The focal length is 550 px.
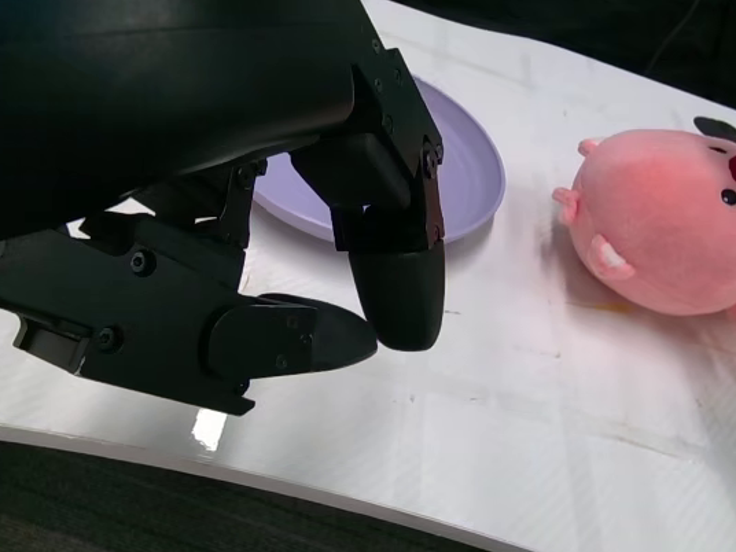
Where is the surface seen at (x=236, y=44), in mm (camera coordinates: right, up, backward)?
(-18, 31, -71)

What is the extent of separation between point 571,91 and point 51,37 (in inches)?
22.33

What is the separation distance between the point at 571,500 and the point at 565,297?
13.0 centimetres

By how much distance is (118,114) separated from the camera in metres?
0.061

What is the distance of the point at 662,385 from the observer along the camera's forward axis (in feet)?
1.054

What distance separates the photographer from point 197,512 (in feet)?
2.732

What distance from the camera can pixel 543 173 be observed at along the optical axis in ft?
1.406

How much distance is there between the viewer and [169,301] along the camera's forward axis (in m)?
0.098

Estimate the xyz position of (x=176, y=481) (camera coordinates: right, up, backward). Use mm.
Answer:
(-298, -319, -851)

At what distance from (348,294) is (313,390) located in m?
0.061

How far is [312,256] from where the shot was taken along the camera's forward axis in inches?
11.92

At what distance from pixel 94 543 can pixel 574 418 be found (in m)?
0.754

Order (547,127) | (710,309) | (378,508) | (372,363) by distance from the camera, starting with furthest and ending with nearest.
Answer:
1. (547,127)
2. (710,309)
3. (372,363)
4. (378,508)

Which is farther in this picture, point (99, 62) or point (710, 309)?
point (710, 309)

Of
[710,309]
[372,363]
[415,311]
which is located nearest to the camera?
[415,311]

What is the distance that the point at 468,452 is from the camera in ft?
0.843

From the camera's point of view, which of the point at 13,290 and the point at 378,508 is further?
the point at 378,508

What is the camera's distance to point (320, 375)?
25.8cm

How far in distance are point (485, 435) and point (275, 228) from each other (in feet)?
0.513

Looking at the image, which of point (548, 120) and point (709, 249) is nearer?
point (709, 249)

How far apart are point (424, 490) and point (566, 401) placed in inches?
3.96

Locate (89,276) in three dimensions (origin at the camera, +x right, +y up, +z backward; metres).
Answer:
(-0.044, 0.000, -0.086)

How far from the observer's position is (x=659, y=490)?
0.902 feet
